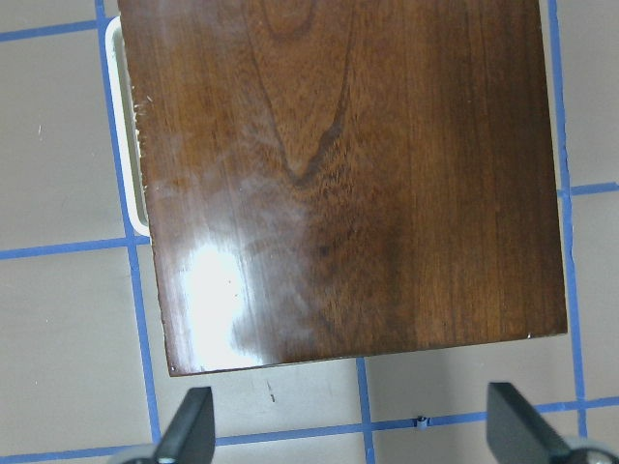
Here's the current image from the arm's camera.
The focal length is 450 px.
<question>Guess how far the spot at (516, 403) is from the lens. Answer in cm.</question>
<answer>It's 12.5 centimetres away.</answer>
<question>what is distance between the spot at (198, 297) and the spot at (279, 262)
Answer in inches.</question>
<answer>About 2.1 inches, straight-line.</answer>
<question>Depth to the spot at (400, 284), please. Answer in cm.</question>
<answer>It's 27.3 centimetres away.</answer>
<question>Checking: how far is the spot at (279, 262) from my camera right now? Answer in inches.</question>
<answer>10.8 inches or so.</answer>
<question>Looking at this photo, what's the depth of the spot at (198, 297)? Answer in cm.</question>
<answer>Maybe 27.7 centimetres.</answer>
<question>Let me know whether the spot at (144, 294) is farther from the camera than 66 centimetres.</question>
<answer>Nope</answer>
